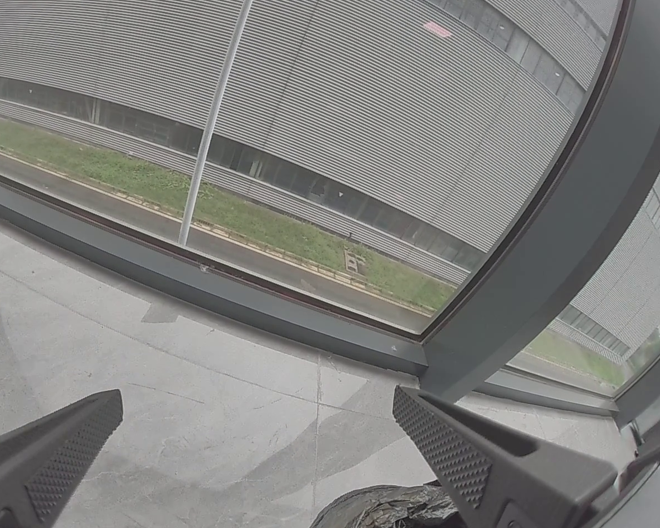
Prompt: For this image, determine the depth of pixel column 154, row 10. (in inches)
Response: about 12 in

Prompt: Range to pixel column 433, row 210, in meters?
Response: about 0.54 m

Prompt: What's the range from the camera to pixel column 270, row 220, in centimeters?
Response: about 53 cm

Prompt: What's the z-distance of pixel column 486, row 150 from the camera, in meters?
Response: about 0.48 m

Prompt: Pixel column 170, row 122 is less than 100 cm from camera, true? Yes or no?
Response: yes

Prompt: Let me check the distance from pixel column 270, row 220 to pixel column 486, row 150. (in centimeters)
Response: about 42 cm

